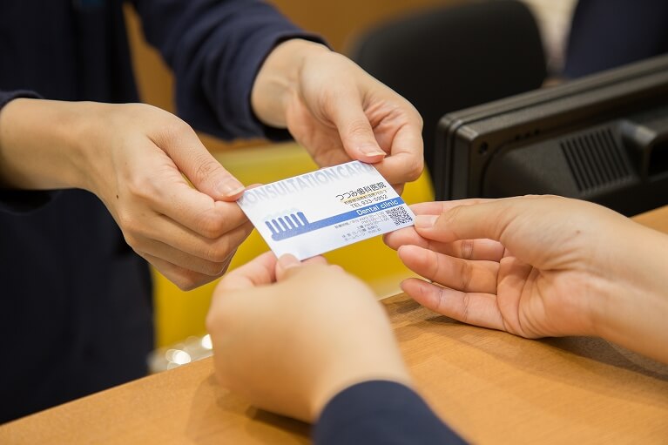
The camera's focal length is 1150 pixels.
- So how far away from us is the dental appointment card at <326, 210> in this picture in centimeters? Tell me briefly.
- 71.5cm or so.
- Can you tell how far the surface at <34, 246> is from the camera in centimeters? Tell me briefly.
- 94.6cm or so.
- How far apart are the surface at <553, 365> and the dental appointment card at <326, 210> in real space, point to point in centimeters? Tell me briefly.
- roughly 16.7cm
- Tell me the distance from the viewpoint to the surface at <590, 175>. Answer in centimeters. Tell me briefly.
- I'd estimate 83.2cm.
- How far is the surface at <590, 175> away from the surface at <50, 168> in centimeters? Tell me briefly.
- About 38.3cm, straight-line.
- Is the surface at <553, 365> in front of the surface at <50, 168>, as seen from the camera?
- Yes.
